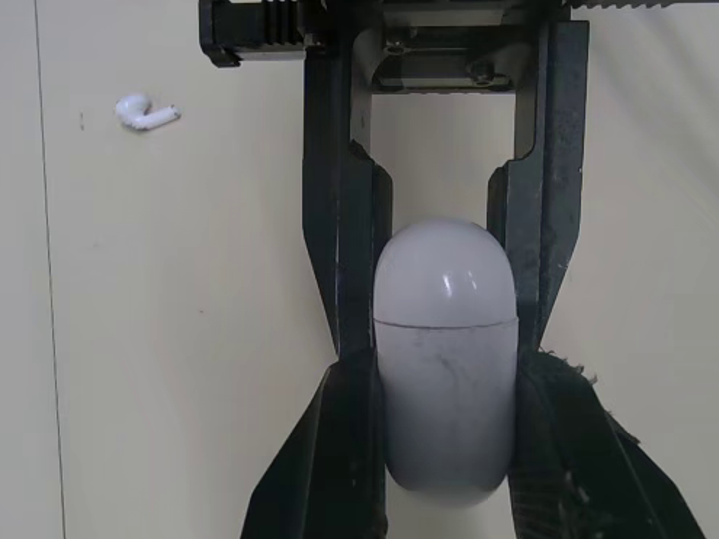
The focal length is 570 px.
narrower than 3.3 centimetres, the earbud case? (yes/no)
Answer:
Yes
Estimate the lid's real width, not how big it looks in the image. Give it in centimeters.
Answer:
2.0 centimetres
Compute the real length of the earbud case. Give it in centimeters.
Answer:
4.1 centimetres
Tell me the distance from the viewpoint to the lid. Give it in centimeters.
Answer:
7.9 centimetres
